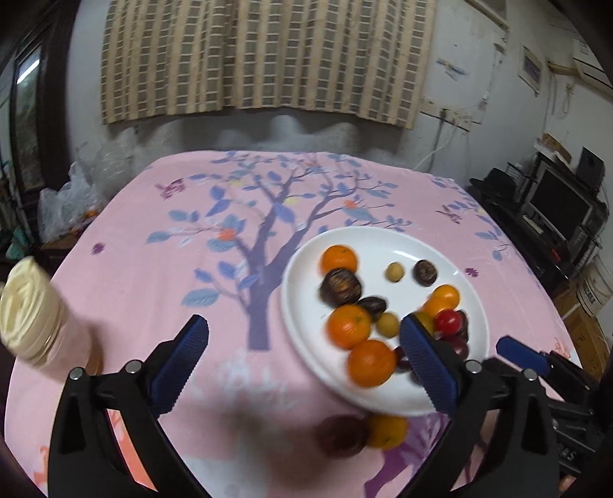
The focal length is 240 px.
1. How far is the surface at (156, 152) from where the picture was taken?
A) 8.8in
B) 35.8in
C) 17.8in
B) 35.8in
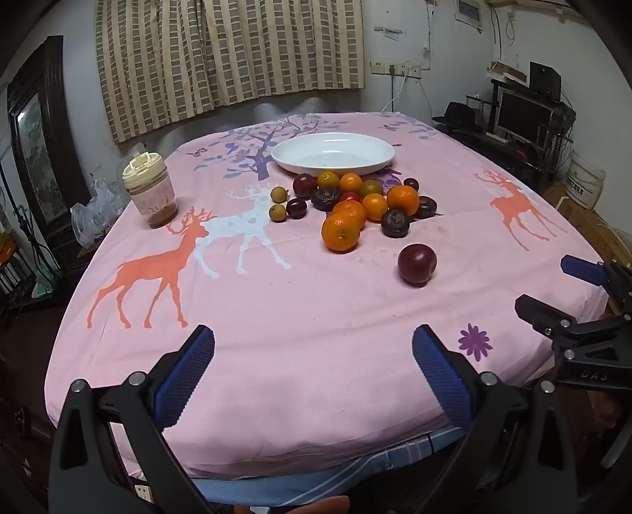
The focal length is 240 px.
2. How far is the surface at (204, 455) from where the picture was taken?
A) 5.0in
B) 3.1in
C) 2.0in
A) 5.0in
